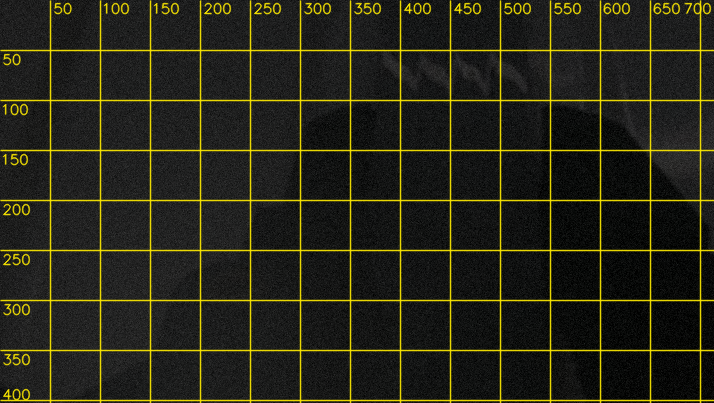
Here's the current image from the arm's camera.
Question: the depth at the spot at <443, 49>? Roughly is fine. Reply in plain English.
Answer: The distance between the lens and the spot at <443, 49> is 10 centimetres.

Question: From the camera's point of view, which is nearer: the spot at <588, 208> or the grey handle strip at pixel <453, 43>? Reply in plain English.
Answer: When the spot at <588, 208> and the grey handle strip at pixel <453, 43> are compared by distance to the camera, the closer is the spot at <588, 208>.

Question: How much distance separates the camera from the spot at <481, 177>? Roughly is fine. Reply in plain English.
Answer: The depth at the spot at <481, 177> is 9 centimetres.

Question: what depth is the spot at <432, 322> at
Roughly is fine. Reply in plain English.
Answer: In camera coordinates, the spot at <432, 322> has a depth of 9 centimetres.

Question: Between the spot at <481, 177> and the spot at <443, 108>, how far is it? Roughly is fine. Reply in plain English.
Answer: Going straight from the spot at <443, 108> to the spot at <481, 177> covers 1 centimetre.

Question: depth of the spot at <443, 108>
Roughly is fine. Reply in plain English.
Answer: The spot at <443, 108> appears at a camera distance of 10 centimetres.

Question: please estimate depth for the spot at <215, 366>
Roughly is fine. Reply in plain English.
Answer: The spot at <215, 366> is at a depth of 6 centimetres.

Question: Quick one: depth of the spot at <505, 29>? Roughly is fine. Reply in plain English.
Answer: In camera coordinates, the spot at <505, 29> has a depth of 11 centimetres.

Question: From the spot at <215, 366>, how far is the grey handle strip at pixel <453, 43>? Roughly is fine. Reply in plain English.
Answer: Measured in 3D, the distance from the spot at <215, 366> to the grey handle strip at pixel <453, 43> is 6 centimetres.

